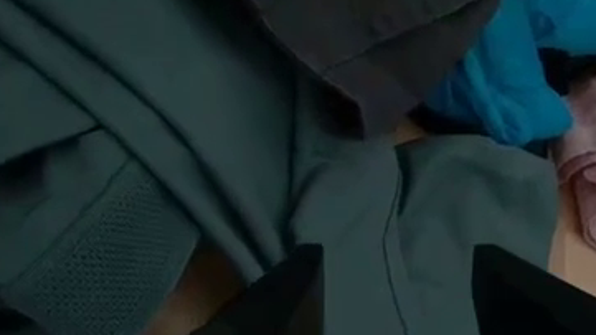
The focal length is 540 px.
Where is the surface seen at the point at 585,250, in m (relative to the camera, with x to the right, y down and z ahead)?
(0.185, 0.053, 0.325)

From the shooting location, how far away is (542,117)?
305mm

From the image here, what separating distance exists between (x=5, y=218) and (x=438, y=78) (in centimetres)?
19.7

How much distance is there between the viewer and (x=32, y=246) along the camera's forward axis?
0.516 feet

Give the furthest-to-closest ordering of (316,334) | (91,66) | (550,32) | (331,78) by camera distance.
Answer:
(550,32), (331,78), (91,66), (316,334)

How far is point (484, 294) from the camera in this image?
3.80 inches

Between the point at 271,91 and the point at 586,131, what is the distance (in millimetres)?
215

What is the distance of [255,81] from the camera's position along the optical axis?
22.2 cm

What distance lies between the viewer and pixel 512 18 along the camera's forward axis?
328mm

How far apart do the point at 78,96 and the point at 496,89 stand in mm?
238

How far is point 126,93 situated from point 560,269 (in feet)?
0.882

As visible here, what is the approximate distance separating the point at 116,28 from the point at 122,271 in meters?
0.083

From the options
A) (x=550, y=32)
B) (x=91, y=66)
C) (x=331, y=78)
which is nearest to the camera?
(x=91, y=66)

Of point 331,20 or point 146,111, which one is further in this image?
point 331,20

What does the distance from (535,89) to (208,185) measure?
21.8 centimetres

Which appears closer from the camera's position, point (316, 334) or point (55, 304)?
point (316, 334)

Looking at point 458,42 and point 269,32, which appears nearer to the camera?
point 269,32

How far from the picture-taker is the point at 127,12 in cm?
19.8

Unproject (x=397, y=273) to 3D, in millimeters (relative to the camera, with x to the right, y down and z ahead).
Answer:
(51, 54, 270)

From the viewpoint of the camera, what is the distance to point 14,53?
0.182 metres

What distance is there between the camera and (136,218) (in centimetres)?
17.9

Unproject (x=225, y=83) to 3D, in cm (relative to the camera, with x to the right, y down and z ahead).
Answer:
(-2.7, -3.2, 21.0)

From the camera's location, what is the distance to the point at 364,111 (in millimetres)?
237
